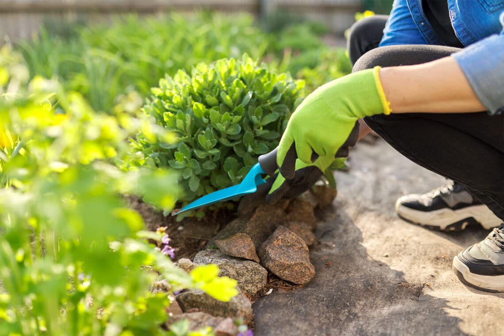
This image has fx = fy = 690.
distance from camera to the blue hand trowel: 1067 millimetres
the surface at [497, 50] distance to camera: 871 millimetres
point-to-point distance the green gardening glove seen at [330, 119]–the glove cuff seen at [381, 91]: 76 millimetres
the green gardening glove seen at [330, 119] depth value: 920 millimetres
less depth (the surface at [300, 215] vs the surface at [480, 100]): the surface at [480, 100]
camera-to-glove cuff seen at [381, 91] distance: 896 millimetres
